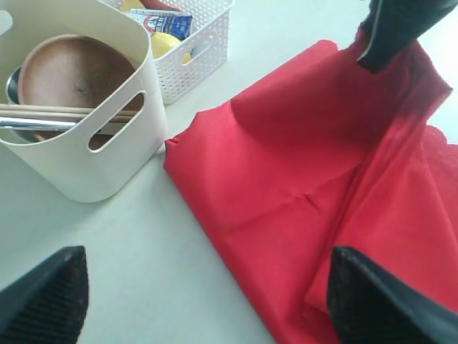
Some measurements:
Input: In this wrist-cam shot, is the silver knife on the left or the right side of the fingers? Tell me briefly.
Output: Left, I think.
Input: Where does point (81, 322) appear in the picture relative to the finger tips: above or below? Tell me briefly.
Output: In the picture, point (81, 322) is below the finger tips.
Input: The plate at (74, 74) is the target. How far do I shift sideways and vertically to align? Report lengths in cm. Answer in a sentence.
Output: The move is 14.2 cm to the left and 2.2 cm up.
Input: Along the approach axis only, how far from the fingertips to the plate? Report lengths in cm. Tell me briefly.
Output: 32.4 cm more.
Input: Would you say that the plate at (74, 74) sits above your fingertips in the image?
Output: Yes.
